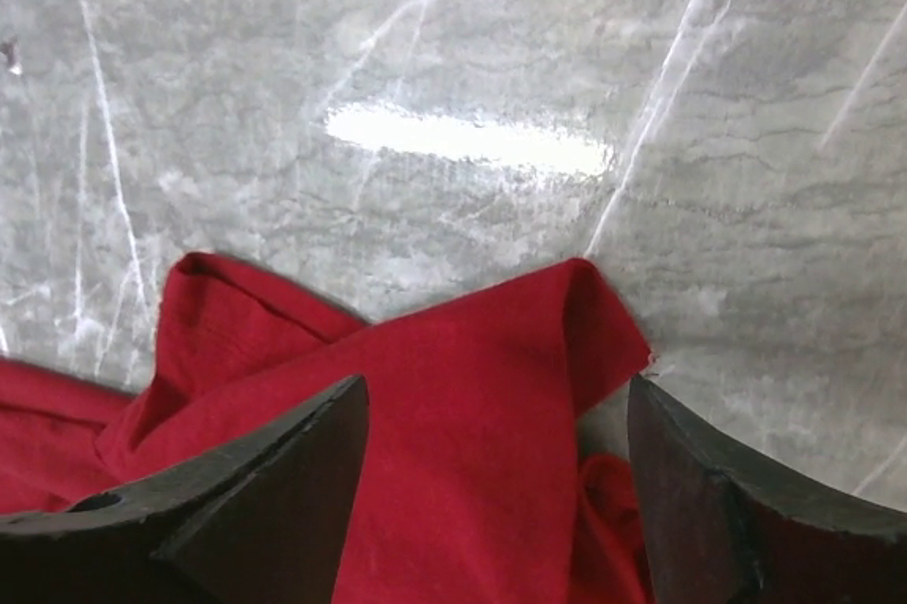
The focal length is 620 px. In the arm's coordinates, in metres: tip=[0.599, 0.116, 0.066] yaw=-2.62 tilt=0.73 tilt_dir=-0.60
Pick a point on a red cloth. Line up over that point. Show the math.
Red cloth: pixel (496, 581)
Where the gripper would land: (528, 363)
Gap right in the picture: about -0.003 m
Gap up in the picture: about -0.059 m
Picture right, in the arm's axes = (cos(yaw), sin(yaw)) = (cos(-2.62), sin(-2.62)) = (-0.867, -0.498)
Picture up, in the arm's axes = (-sin(yaw), cos(yaw)) = (0.498, -0.867)
Move = gap right * picture right + gap up * picture up = -0.003 * (-0.867, -0.498) + (-0.059) * (0.498, -0.867) = (-0.027, 0.053) m
Target = tip + move = (0.599, 0.116) + (-0.027, 0.053) = (0.572, 0.169) m
Distance to move = sqrt((-0.027)^2 + 0.053^2) = 0.059 m
Lined up before the move (within 0.02 m)? 0.059 >= 0.02, so no
